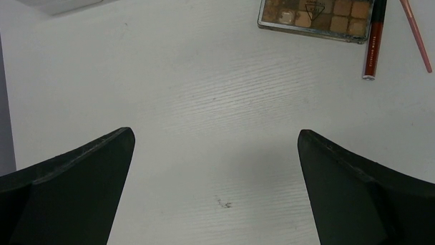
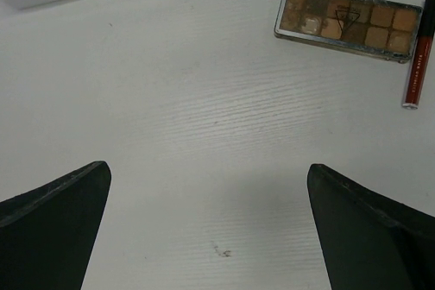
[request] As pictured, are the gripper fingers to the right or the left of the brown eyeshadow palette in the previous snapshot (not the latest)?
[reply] left
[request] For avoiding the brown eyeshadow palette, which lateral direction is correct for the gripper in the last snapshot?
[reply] left
